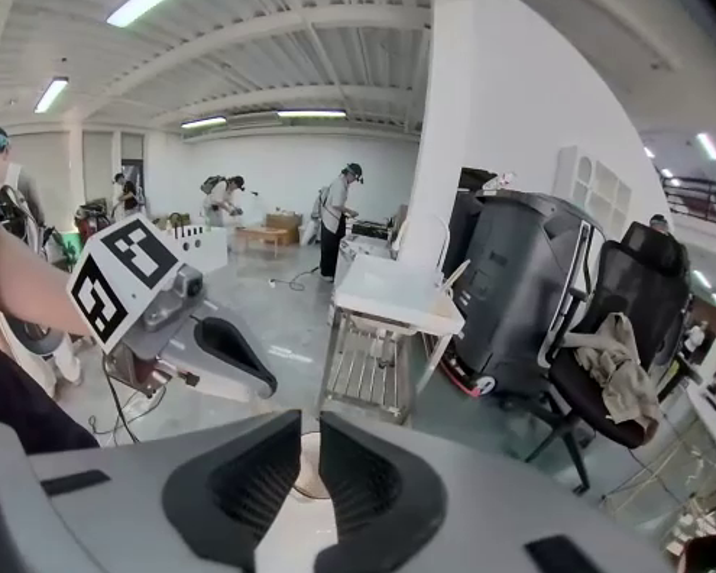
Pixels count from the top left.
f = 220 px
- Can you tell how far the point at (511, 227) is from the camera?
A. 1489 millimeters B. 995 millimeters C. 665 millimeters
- B
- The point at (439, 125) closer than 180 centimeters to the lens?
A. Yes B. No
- A
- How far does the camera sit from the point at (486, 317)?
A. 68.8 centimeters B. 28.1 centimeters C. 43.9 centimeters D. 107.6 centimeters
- D
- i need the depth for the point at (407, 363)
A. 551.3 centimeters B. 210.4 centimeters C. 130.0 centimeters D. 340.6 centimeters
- C
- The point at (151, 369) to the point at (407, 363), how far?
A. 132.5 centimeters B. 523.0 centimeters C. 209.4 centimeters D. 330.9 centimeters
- A
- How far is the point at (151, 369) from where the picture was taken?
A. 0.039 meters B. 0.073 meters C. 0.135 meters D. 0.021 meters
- C
